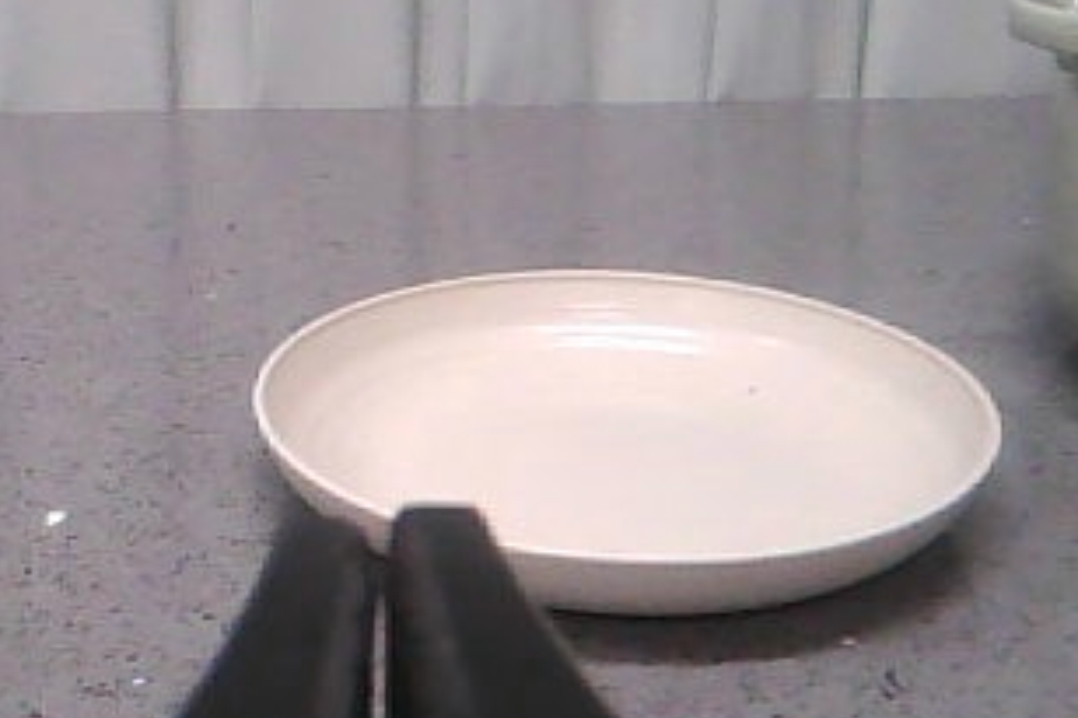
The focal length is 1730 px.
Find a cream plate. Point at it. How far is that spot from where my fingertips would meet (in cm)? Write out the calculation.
Where the fingertips would meet: pixel (379, 624), depth: about 12.0 cm
Cream plate: pixel (673, 443), depth: about 48.6 cm
Ahead = object depth - fingertip depth = 48.6 - 12.0 = 36.6 cm
Right of the fingertips: about 8.3 cm
Down from the fingertips: about 4.1 cm
Distance = sqrt(ahead^2 + right^2 + down^2) = sqrt(36.6^2 + 8.3^2 + 4.1^2) = 37.8 cm
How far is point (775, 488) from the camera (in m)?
0.46
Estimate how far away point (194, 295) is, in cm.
63.6
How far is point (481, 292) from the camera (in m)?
0.55
